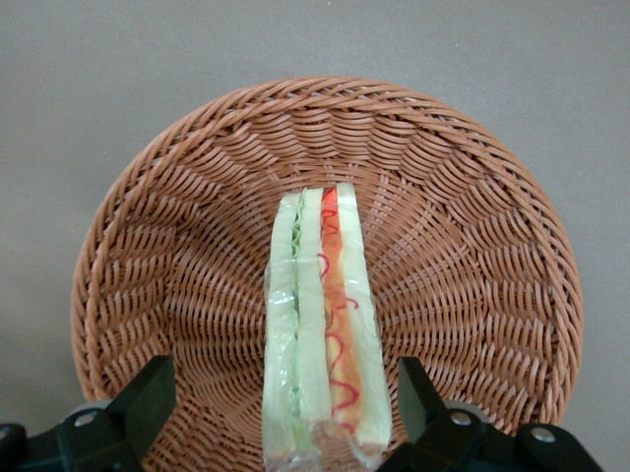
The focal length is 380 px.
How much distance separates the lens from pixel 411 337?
25.7 centimetres

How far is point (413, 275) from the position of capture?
9.91 inches

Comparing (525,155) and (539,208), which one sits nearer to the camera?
(539,208)

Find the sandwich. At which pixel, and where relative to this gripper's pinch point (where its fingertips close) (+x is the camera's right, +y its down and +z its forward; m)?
[320, 325], offset (0.013, -0.015, 0.006)

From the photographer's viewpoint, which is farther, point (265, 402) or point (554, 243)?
point (554, 243)

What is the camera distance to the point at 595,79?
0.239 metres

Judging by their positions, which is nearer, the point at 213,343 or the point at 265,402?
the point at 265,402

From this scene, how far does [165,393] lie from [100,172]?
0.612ft

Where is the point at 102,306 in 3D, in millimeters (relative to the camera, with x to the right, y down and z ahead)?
(-127, 39, 225)

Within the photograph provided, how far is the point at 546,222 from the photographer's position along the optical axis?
20.2 cm

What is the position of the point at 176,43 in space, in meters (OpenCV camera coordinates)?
(-0.092, -0.129, 0.248)

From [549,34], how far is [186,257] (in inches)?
10.71

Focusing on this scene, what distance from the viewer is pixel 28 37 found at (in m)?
0.251

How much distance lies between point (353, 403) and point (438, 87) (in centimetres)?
19.9

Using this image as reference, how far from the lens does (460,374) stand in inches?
10.26

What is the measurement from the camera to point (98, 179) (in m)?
0.265

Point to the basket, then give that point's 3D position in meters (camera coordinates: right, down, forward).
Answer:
[473, 246], at (0.101, 0.003, 0.247)

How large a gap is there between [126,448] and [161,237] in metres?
0.168

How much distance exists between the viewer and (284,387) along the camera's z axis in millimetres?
152
